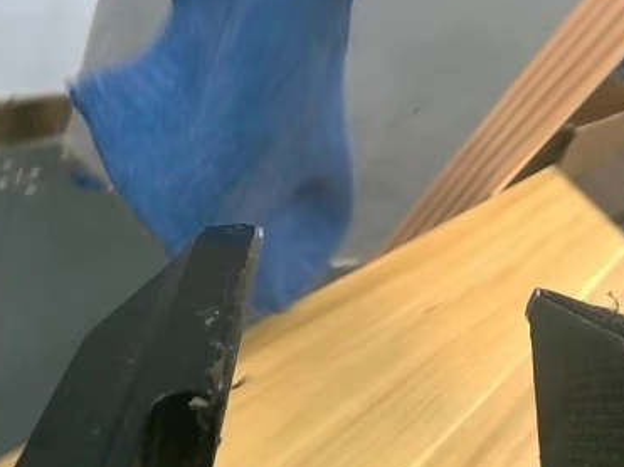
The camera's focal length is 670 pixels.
Relative to the camera, the point at (454, 205) sits at a depth of 0.54 m.
Seen from the camera, of the point at (153, 318) and the point at (320, 348) the further one is the point at (320, 348).
The point at (481, 283) sits 0.43 m from the camera.
In this image, the depth of the point at (510, 284) is roughly 0.44 m.
The z-distance from the camera to the point at (377, 375) is 0.35 m.
The Euclidean distance from the point at (377, 375) to the point at (153, 318) measures 0.30 m.
The point at (239, 237) has a depth from the camera of 0.09 m.
